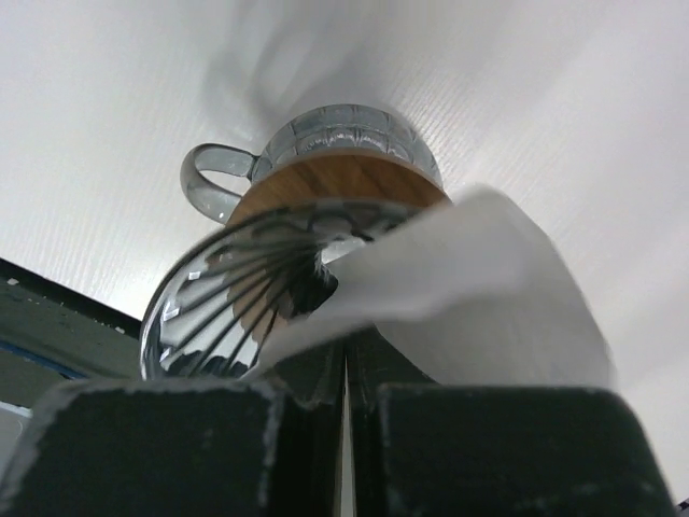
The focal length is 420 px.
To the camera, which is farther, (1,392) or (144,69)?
(1,392)

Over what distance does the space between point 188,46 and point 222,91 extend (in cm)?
2.7

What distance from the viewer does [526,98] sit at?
23.3 centimetres

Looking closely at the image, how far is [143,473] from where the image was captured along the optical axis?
0.030 metres

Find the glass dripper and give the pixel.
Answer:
[248, 291]

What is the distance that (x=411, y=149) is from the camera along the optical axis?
0.217 m

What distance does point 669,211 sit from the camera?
0.868 ft

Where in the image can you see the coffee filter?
(484, 291)

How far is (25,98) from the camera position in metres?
0.233

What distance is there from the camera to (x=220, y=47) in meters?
0.221

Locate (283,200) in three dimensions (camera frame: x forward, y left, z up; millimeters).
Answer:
(142, 22, 20)

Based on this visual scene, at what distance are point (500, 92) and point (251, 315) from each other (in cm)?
18.5

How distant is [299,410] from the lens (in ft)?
0.132

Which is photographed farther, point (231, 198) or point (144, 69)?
point (144, 69)

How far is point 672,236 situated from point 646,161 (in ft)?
0.197

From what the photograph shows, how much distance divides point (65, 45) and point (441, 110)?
20.5cm

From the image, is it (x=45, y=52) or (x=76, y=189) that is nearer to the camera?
(x=45, y=52)

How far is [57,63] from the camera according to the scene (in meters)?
0.225

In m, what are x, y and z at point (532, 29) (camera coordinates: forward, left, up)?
(0.217, -0.095, 0.121)
